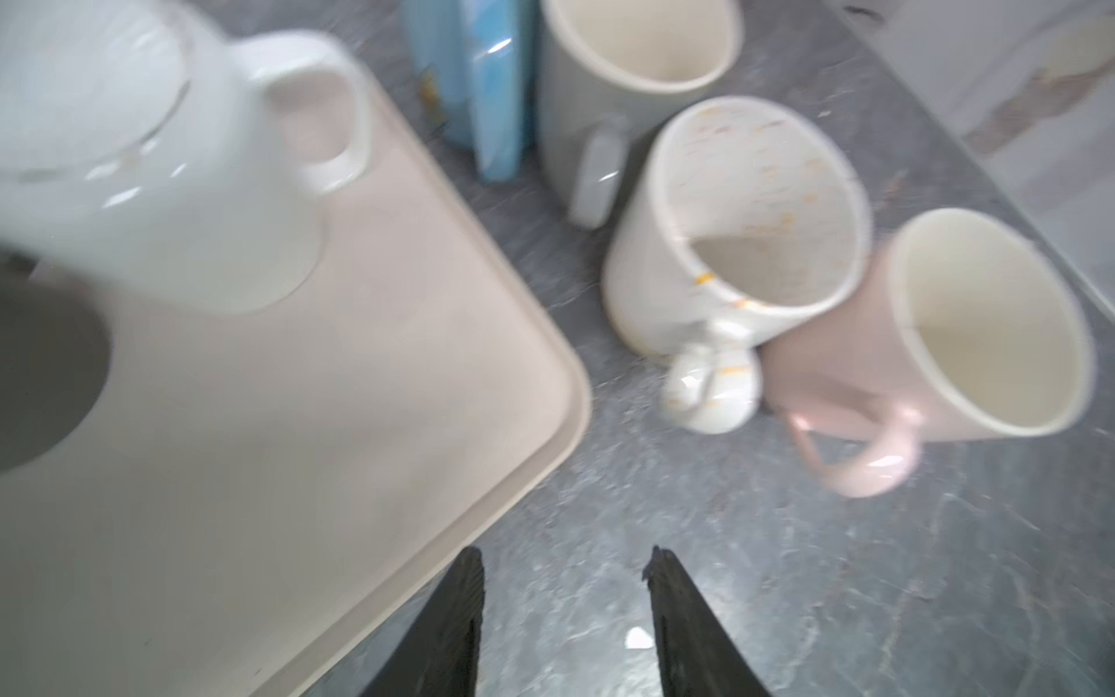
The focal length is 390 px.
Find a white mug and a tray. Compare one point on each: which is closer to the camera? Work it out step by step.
White mug: at (741, 243), depth ~ 21.5 cm
Tray: at (299, 446), depth ~ 18.0 cm
Depths: 18.0 < 21.5
Closer to the camera: tray
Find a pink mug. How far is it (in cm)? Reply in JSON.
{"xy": [857, 381], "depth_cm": 15.3}
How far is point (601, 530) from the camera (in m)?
0.193
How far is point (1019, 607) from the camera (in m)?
0.219
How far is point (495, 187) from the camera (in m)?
0.236
